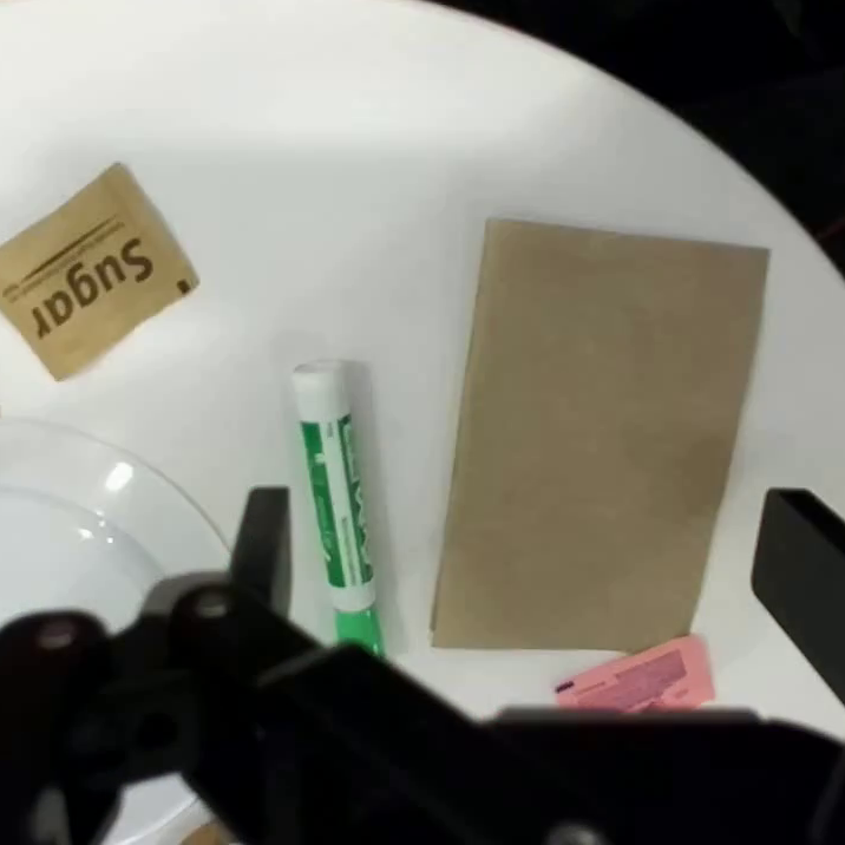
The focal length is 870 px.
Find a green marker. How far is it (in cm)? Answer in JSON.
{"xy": [322, 400], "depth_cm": 30.6}
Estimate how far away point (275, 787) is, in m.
0.10
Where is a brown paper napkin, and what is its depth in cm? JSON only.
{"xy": [616, 318], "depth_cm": 31.5}
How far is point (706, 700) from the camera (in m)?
0.36
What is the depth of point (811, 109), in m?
1.06
